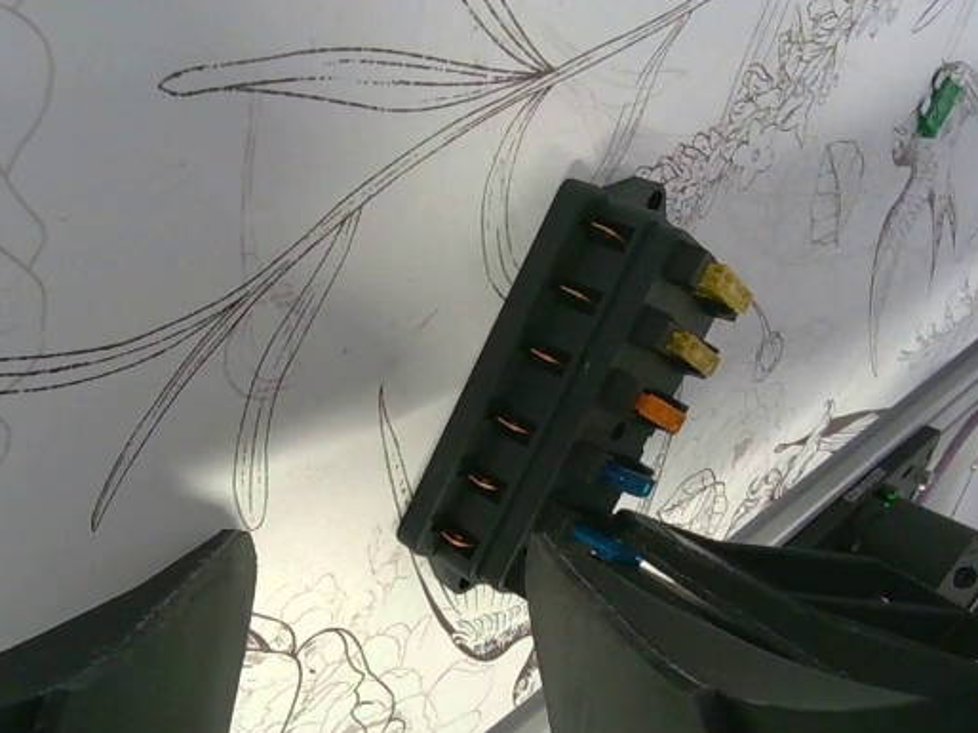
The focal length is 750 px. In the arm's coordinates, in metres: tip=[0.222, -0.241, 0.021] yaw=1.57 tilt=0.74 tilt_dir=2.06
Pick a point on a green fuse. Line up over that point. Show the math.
Green fuse: at (935, 111)
Where the gripper would land: (311, 504)
Gap right in the picture ≈ 0.281 m
Gap up in the picture ≈ 0.058 m
Picture right, in the arm's axes = (cos(yaw), sin(yaw)) = (cos(1.57), sin(1.57)) = (0.001, 1.000)
Picture up, in the arm's axes = (-sin(yaw), cos(yaw)) = (-1.000, 0.001)
Move = gap right * picture right + gap up * picture up = 0.281 * (0.001, 1.000) + 0.058 * (-1.000, 0.001) = (-0.058, 0.281) m
New position = tip + move = (0.222, -0.241) + (-0.058, 0.281) = (0.164, 0.040) m
Distance to move = sqrt((-0.058)^2 + 0.281^2) = 0.287 m
Lined up before moving (within 0.02 m)? 0.287 >= 0.02, so no
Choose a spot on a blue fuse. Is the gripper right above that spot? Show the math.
Blue fuse: at (623, 476)
Where the gripper would land: (311, 504)
Gap right in the picture ≈ 0.064 m
Gap up in the picture ≈ -0.002 m
Picture right, in the arm's axes = (cos(yaw), sin(yaw)) = (cos(1.57), sin(1.57)) = (0.001, 1.000)
Picture up, in the arm's axes = (-sin(yaw), cos(yaw)) = (-1.000, 0.001)
Move = gap right * picture right + gap up * picture up = 0.064 * (0.001, 1.000) + (-0.002) * (-1.000, 0.001) = (0.002, 0.064) m
New position = tip + move = (0.222, -0.241) + (0.002, 0.064) = (0.224, -0.177) m
Distance to move = sqrt(0.002^2 + 0.064^2) = 0.064 m
Lined up (within 0.02 m)? 0.064 >= 0.02, so no
